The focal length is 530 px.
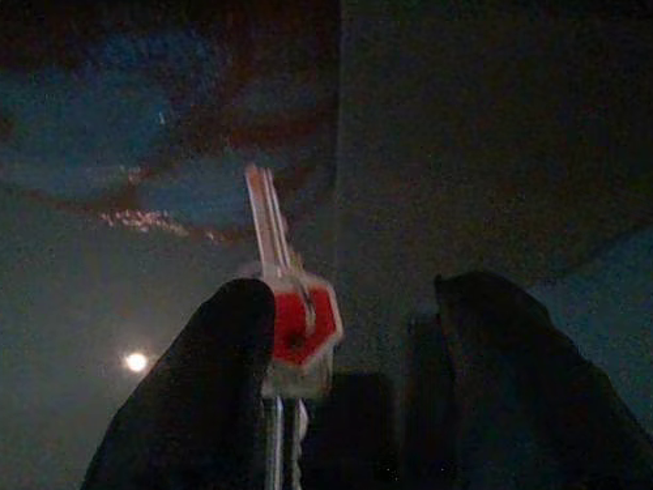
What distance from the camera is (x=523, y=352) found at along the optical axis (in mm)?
76

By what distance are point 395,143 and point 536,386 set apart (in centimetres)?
9.4

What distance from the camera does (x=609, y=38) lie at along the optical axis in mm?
159

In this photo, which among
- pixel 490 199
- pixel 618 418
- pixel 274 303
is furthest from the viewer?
pixel 490 199

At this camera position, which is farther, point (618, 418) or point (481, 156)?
point (481, 156)

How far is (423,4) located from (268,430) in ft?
0.429

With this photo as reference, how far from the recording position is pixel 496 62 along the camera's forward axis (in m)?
0.158

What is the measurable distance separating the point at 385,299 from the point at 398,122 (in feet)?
0.175

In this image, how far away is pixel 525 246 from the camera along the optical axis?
0.465ft

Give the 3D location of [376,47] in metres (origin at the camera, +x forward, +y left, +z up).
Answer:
(0.159, -0.015, 0.059)

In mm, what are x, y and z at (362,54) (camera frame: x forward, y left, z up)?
(159, -11, 57)

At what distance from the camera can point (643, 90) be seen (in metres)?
0.157

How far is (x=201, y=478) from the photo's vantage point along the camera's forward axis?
60mm

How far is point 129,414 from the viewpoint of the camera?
2.61 inches

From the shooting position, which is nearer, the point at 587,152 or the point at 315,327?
the point at 315,327

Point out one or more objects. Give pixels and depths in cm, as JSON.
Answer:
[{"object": "keys", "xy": [281, 369], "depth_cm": 10.0}]

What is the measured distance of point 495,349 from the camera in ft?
0.253

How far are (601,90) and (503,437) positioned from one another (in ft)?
0.414
